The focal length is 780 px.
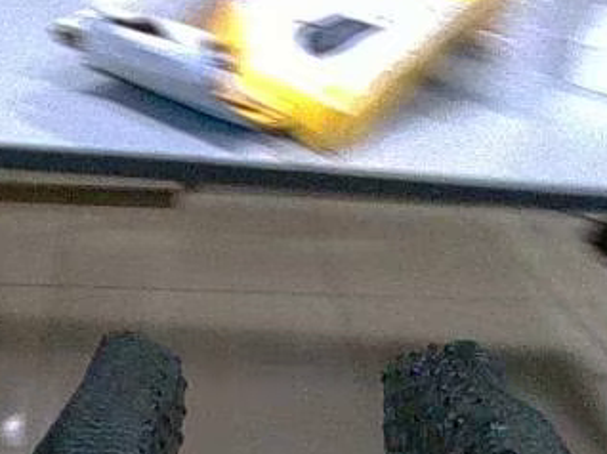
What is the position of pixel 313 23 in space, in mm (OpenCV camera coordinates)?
(5, -117, 470)

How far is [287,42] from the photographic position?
0.45 metres

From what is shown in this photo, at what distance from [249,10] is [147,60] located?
7.2 centimetres

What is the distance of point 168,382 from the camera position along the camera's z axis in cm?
8.7

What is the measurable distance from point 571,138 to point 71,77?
11.81 inches

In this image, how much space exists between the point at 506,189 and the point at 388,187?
6.3 cm

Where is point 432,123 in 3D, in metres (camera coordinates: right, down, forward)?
(0.075, -0.060, 0.477)

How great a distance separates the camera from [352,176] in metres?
0.41

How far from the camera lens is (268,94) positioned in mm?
420

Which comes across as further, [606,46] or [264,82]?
[606,46]

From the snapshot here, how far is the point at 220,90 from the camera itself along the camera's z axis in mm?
393

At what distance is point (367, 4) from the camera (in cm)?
50.2

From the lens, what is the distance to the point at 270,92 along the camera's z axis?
42.1 cm

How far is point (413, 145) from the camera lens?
1.458 ft

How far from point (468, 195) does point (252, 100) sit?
0.12 meters

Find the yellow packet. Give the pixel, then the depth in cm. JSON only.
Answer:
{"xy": [355, 41], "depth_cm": 46.5}
